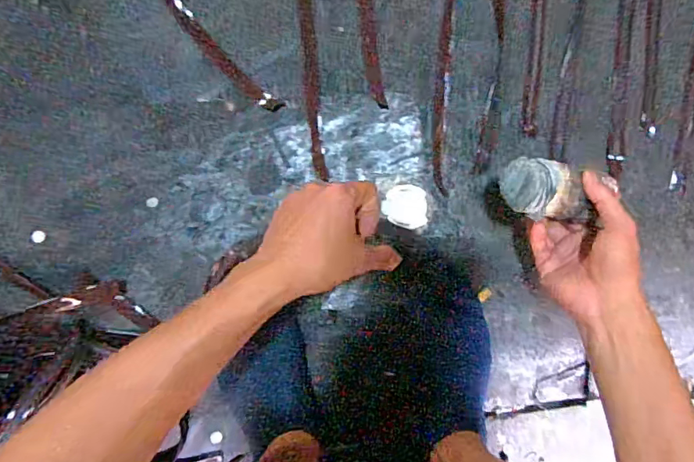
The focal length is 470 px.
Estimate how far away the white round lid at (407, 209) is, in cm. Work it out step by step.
Edge pixels: (380, 207), (428, 207)
True size: about 5.3 cm
Size in pixels = 428 - 380 = 48 px
Depth = focal length * true size / size in pixels = 470 * 5.3 / 48 = 51.9 cm
